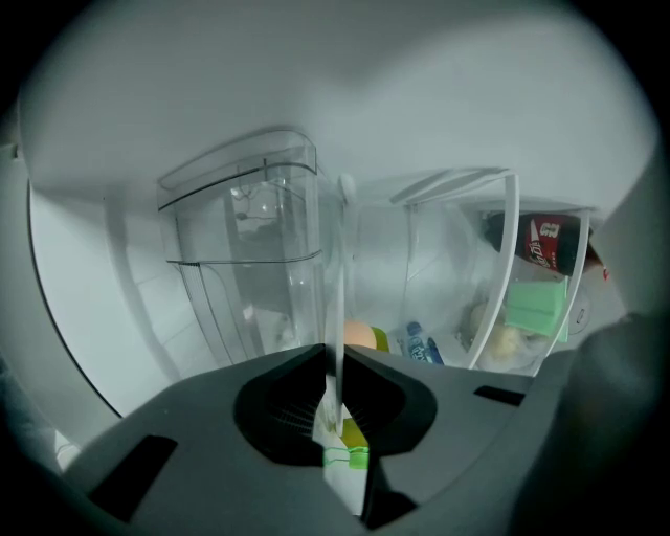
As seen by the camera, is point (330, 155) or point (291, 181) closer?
point (291, 181)

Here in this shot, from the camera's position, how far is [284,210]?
0.278 feet

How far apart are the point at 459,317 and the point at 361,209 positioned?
44.4 centimetres

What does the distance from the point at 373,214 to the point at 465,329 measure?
447 mm

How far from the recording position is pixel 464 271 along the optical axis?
368 mm

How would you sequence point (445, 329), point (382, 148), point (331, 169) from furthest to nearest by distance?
point (445, 329)
point (331, 169)
point (382, 148)

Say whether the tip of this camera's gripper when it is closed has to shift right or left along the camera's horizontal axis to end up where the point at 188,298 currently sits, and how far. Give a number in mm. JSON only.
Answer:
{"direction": "left", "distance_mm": 158}

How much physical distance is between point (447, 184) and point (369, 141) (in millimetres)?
139

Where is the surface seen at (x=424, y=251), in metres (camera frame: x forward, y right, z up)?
(0.372, 0.234, 0.043)

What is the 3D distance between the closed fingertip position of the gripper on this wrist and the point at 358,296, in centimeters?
32.8

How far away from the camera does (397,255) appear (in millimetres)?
387

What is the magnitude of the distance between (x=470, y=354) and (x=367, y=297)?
0.351 m

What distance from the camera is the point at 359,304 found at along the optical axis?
1.434 feet

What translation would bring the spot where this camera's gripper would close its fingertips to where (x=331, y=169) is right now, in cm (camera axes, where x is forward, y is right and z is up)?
(2.4, -1.0, 14.7)

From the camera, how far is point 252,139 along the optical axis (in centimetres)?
6.7

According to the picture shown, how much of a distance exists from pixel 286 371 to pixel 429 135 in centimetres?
15.3

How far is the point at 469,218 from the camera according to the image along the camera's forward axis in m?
0.326

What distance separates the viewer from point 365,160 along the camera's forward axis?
0.117m

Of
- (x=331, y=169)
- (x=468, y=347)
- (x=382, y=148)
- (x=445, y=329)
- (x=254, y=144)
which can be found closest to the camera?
(x=254, y=144)

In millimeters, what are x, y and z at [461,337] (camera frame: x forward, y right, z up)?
(396, 405, -220)

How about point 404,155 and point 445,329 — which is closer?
point 404,155

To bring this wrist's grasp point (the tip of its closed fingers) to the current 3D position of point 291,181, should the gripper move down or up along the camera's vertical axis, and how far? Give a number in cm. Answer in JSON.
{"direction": "up", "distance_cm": 10.2}

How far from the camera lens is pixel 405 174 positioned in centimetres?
14.7

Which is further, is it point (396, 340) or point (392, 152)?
point (396, 340)

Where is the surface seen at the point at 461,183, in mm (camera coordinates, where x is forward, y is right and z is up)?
(139, 147, 98)

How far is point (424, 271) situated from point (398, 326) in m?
0.183

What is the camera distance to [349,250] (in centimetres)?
39.4
